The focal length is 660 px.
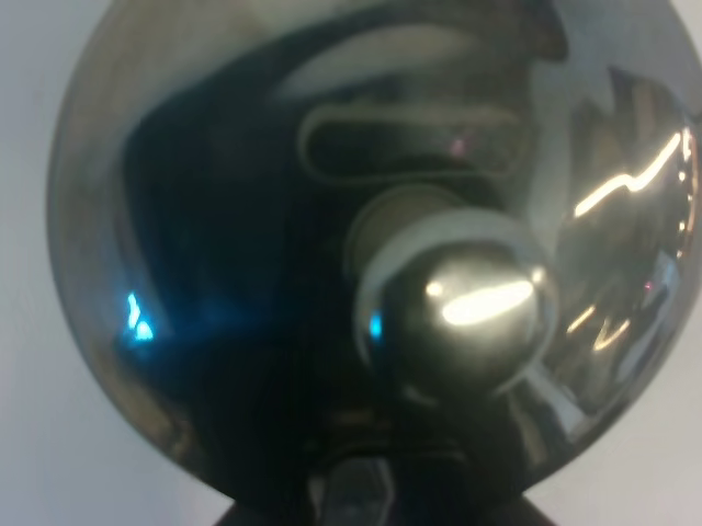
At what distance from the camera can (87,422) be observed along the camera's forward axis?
0.218 metres

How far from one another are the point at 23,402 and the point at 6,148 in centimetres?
8.0

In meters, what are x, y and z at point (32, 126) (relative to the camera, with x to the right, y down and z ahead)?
(-0.099, -0.043, 0.205)

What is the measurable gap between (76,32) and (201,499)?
0.505 ft

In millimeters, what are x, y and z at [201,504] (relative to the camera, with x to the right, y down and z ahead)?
(-52, 79, 225)

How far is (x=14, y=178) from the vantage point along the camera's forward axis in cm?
20.6

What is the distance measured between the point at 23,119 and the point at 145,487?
0.123 m

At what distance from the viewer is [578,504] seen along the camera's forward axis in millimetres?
236

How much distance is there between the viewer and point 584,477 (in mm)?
234

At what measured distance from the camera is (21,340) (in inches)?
8.35

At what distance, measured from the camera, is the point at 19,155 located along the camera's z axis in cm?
20.5

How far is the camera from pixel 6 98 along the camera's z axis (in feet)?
0.667

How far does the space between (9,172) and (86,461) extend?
0.095 m

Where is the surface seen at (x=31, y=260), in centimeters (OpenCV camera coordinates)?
(-10.2, -0.2, 20.9)

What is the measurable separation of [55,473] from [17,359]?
0.040 meters

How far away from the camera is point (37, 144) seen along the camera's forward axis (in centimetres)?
20.5

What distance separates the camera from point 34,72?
0.204 meters

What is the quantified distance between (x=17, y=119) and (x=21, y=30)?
1.06 inches
